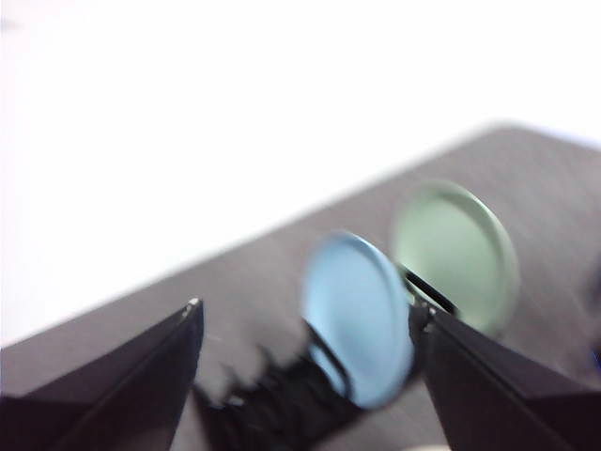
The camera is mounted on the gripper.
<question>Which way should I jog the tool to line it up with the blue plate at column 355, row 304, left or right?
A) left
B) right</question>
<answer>B)</answer>
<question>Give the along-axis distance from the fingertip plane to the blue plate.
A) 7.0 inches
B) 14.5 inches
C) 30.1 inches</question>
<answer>B)</answer>
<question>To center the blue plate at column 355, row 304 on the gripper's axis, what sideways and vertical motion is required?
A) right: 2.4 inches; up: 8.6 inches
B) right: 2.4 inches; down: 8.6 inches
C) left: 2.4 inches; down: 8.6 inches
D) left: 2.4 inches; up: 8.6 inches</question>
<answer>B)</answer>
